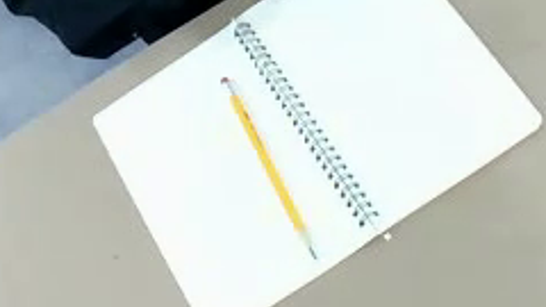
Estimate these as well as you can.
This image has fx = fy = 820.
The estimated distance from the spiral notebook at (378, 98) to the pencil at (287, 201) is 10 cm.
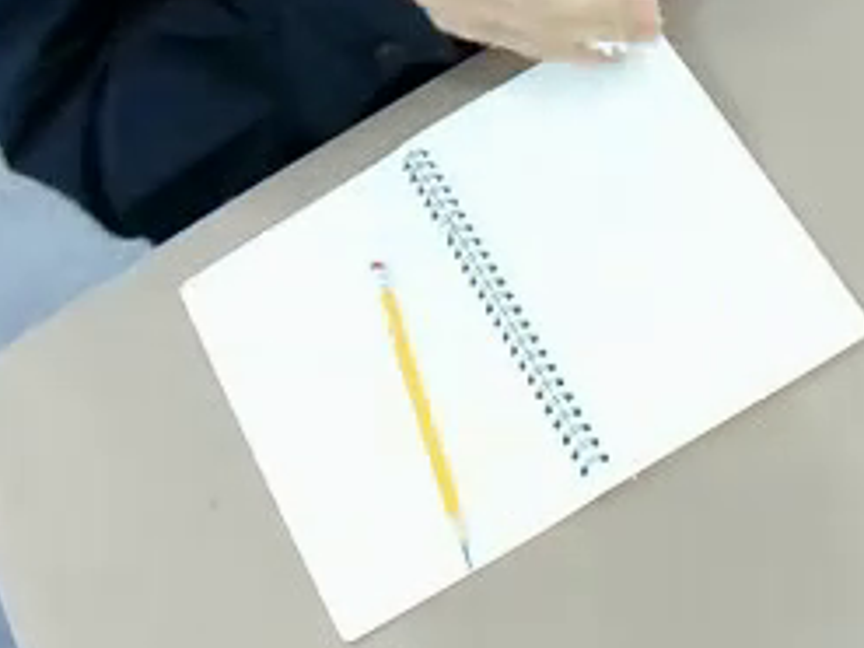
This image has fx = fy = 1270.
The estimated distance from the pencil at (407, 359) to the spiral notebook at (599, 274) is 10 cm.
